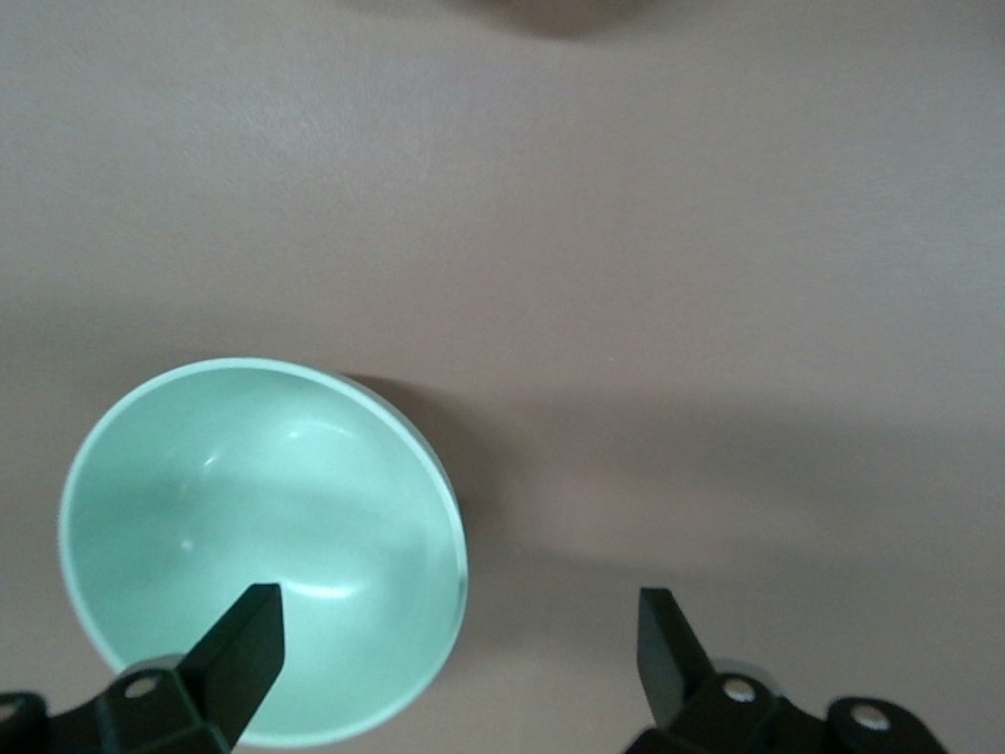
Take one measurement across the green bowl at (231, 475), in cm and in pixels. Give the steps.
Physical size ≈ 13.7 cm
Opposite edges: (86, 440), (450, 649)
Size in pixels = √((450 − 86)² + (649 − 440)²) = 420 px
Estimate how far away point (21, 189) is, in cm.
23.0
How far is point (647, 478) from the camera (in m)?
0.236
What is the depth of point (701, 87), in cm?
21.0
